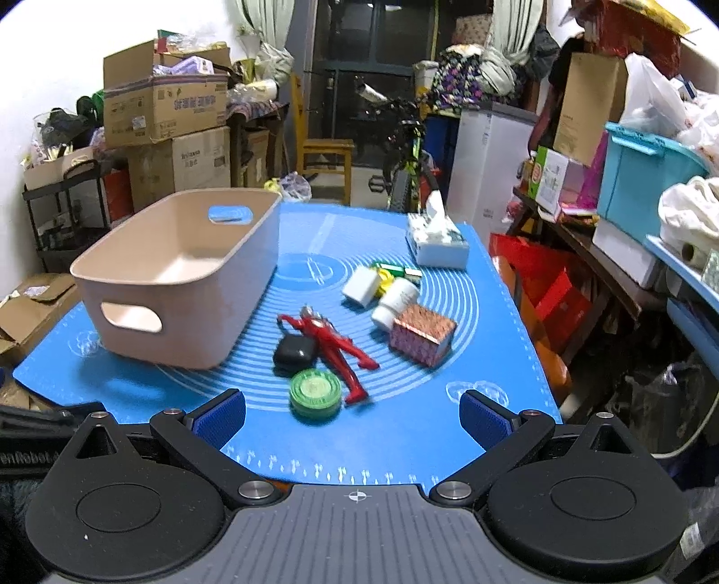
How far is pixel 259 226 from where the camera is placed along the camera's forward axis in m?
0.372

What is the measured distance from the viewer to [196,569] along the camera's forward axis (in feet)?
0.115

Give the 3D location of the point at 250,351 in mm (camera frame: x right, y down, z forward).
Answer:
(-124, 40, 372)

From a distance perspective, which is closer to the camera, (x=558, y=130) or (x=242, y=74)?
(x=558, y=130)

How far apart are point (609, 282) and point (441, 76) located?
193.5 centimetres

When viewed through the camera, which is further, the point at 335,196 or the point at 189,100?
the point at 335,196

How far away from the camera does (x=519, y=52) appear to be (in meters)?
1.417

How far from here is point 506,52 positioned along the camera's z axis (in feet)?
4.789

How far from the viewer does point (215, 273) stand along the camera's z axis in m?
0.280

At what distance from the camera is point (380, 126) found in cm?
299.7

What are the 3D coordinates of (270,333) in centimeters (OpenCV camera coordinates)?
(-10.7, 2.0, 40.3)

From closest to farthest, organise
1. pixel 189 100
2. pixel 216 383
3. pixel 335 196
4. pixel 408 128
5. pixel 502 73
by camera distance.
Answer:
1. pixel 216 383
2. pixel 189 100
3. pixel 408 128
4. pixel 502 73
5. pixel 335 196

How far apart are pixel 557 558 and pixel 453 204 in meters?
2.188

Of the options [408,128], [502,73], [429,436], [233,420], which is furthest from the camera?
[502,73]

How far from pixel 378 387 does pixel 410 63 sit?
132.97 inches

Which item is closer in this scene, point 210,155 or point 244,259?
point 244,259

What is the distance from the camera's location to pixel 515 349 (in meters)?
0.412

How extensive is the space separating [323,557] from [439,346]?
327 millimetres

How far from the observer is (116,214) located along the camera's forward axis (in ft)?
3.386

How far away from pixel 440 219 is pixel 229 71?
125.7cm

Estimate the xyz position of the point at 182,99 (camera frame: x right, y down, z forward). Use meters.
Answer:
(-0.613, -0.757, 0.874)

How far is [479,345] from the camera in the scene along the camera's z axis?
0.412 meters

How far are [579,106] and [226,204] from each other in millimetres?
1177
